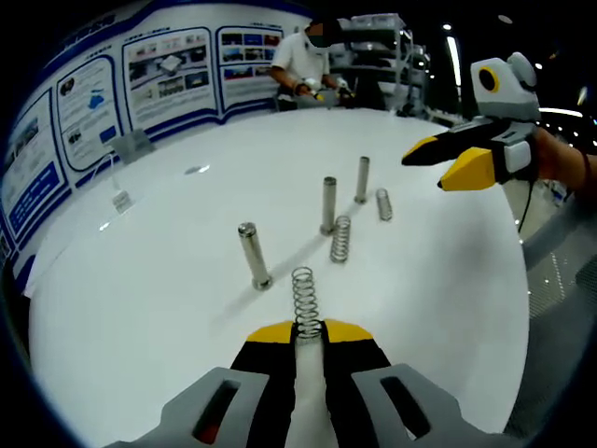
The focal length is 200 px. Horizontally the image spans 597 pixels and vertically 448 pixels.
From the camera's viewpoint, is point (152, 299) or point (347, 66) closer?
point (152, 299)

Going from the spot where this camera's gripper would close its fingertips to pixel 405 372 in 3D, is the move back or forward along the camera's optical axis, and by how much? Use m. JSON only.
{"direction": "back", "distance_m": 0.067}

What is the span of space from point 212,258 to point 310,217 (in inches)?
4.48

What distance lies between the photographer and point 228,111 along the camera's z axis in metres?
1.85

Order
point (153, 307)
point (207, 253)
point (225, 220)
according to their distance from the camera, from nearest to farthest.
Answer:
point (153, 307) < point (207, 253) < point (225, 220)

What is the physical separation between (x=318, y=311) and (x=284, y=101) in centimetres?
156.5

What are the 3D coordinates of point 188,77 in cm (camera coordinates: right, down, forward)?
(-115.2, -152.7, 129.0)

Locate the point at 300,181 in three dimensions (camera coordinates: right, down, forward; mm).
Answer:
(-4, -72, 294)

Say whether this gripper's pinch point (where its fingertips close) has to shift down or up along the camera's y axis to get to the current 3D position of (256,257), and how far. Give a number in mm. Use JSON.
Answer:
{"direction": "up", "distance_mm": 40}

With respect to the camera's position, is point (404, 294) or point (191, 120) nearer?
point (404, 294)

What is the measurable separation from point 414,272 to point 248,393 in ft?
0.53

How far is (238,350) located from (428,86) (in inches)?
211.79

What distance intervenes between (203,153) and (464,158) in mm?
569

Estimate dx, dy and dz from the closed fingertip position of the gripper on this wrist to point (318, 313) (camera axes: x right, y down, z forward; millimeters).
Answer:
(7, 2, 18)

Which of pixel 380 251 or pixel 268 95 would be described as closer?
pixel 380 251

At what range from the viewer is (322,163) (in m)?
0.35

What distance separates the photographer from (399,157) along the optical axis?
0.39 meters

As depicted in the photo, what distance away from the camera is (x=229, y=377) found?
5.0 centimetres

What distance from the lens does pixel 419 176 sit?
0.31m

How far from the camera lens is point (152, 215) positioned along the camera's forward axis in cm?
24.6

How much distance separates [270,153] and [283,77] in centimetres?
113.0

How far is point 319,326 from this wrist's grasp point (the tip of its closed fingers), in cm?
1.4

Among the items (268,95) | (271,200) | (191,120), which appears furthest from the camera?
(268,95)

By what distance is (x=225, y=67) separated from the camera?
4.918ft

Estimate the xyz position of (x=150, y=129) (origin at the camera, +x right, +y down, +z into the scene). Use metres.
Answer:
(-1.483, -0.967, 1.305)

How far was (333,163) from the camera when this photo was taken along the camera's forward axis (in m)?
0.35

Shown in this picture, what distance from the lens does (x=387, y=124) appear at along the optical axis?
77.6 cm
